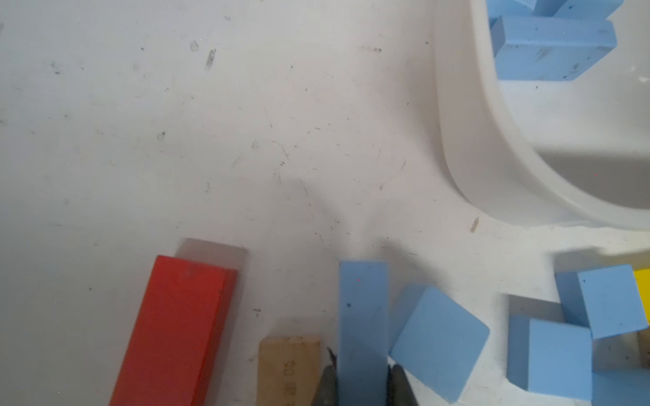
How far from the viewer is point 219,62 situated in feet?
0.538

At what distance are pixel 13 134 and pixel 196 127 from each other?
0.079 metres

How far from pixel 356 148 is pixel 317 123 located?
0.077 feet

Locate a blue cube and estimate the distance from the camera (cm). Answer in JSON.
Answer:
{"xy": [439, 340], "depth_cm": 10.5}

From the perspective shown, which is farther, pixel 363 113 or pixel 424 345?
pixel 363 113

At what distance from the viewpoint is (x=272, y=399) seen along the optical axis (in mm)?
115

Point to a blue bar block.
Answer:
(361, 309)

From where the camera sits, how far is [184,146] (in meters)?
0.154

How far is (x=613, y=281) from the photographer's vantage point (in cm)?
12.4

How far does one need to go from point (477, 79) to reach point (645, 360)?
158 millimetres

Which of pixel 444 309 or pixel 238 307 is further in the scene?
pixel 238 307

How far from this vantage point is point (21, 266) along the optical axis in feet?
0.464

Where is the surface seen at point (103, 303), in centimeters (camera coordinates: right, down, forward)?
(-9.2, 4.0, 13.8)

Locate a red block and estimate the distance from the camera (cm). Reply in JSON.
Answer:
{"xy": [169, 349], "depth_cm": 11.9}

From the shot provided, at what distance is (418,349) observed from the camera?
10.5 centimetres

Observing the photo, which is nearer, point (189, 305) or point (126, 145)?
point (189, 305)

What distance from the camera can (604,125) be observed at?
0.154 meters

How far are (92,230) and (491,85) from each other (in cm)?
17.0

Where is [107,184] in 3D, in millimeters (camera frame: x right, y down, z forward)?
(-98, -8, 150)

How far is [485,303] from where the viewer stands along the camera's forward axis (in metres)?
0.136
